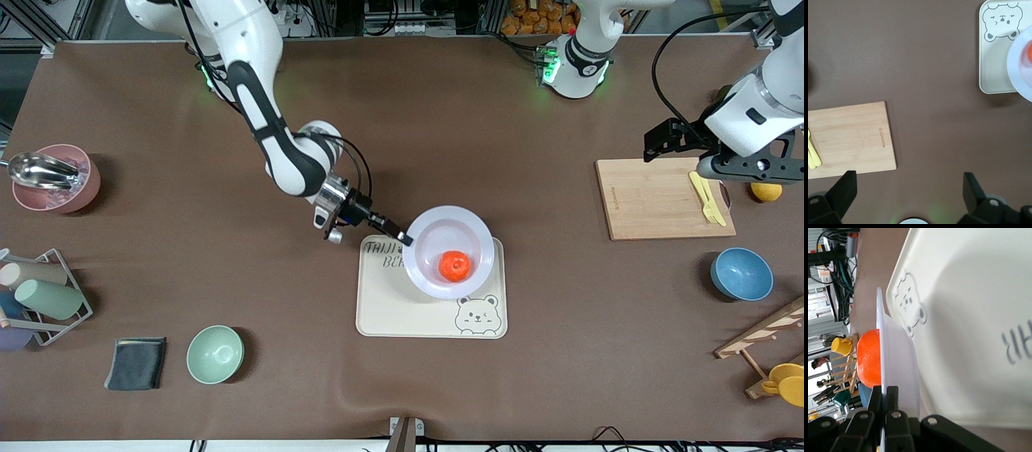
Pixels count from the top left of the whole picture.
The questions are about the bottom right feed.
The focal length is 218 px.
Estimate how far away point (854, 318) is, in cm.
97.2
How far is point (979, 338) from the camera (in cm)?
24.1
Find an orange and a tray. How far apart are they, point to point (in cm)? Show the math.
Orange: at (868, 357), depth ~ 21.4 cm
Tray: at (988, 283), depth ~ 21.1 cm
Difference across the image ~ 13.7 cm
Depth difference = 21.4 - 21.1 = 0.3 cm
Distance = sqrt(difference across the image**2 + depth difference**2) = sqrt(13.7**2 + 0.3**2) = 13.7 cm
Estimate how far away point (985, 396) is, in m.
0.251
